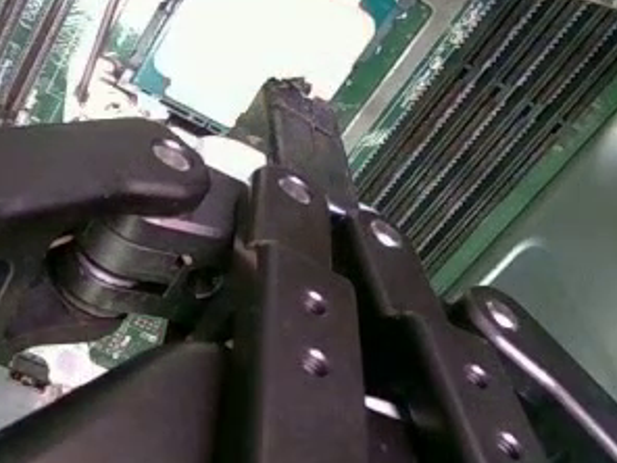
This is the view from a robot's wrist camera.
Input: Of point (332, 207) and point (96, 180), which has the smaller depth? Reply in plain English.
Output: Point (96, 180) is closer.
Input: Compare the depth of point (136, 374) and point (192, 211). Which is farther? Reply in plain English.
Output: I think point (192, 211).
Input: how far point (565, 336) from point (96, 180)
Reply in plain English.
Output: It's about 14 centimeters.
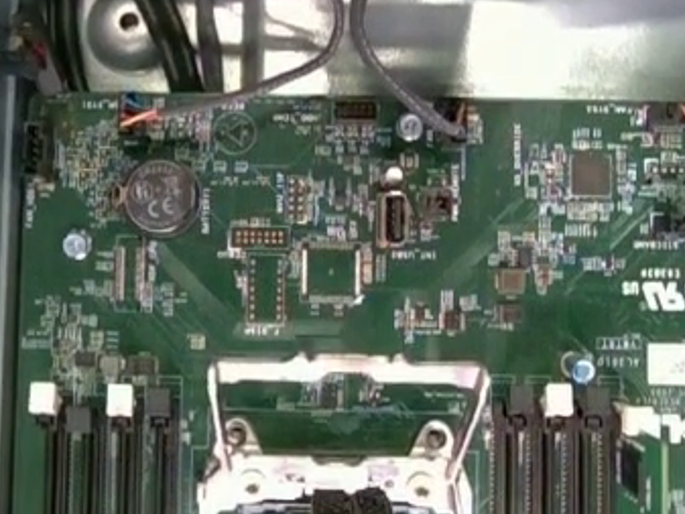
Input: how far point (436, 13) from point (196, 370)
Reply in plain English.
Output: It's about 13 centimeters.
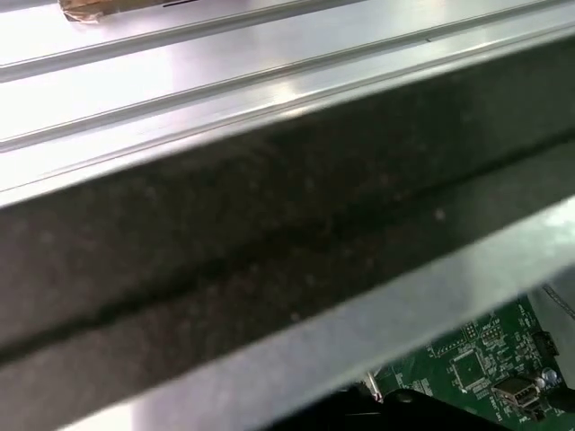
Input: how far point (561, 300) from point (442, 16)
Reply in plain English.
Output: It's about 20 centimeters.
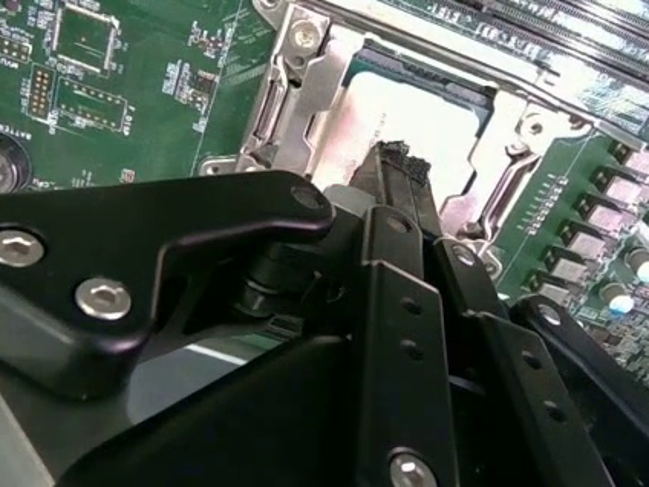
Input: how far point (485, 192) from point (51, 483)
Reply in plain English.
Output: It's about 14 centimeters.
